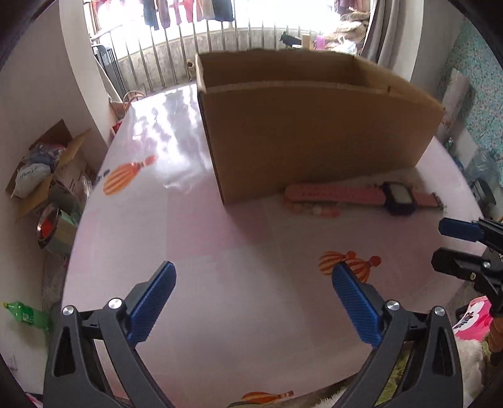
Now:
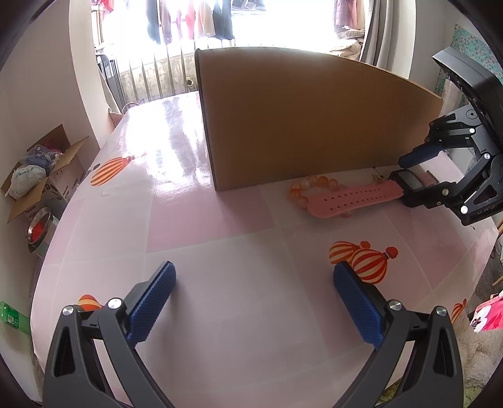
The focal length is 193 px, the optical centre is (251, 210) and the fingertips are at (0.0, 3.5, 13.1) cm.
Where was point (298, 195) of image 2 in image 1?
[295, 208]
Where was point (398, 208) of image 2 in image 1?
[386, 219]
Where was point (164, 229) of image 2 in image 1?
[178, 240]
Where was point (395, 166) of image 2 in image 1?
[389, 174]
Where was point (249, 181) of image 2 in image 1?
[252, 195]
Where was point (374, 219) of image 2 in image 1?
[363, 229]
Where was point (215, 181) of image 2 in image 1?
[222, 195]
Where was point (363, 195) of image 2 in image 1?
[354, 206]
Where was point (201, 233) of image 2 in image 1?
[211, 244]
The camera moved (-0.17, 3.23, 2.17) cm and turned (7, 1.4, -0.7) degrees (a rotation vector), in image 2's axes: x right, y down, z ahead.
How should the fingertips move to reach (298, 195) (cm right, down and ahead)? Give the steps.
Match in image 1: (295, 208)
Lens distortion: small
Corrected for the turn = (295, 208) rotated by (-7, -1.4, 0.7) degrees = (290, 232)
Disparity in y = 232 - 195 = 37 px
Pixels from centre = 232 - 210 = 22 px
Depth = (focal length × move down - pixels from centre × move ahead) / disparity = (193 × 3.23 - 22 × 2.17) / 37 = (623.39 - 47.74) / 37 = 575.65 / 37 = 15.6 cm
Right of the camera = (x - centre x) × depth / focal length = (298 - 251) × 15.6 / 193 = 3.8 cm
Down from the camera = (y - centre y) × depth / focal length = (195 - 210) × 15.6 / 193 = -1.2 cm
Offset = (right, down, depth) - fingertips = (3.8, -1.2, 15.6) - (0.0, 3.5, 13.1) = (3.8, -4.7, 2.5) cm
If I closed now, would that point be between the fingertips? no
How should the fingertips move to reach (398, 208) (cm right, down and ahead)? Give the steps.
Match in image 1: (386, 219)
Lens distortion: too large to triangulate
Depth ≈ 15.0 cm
Right of the camera ≈ 14.5 cm
Down from the camera ≈ -0.3 cm
Offset = (right, down, depth) - fingertips = (14.5, -0.3, 15.0) - (0.0, 3.5, 13.1) = (14.5, -3.8, 1.9) cm
If I closed now, would that point be between the fingertips? no
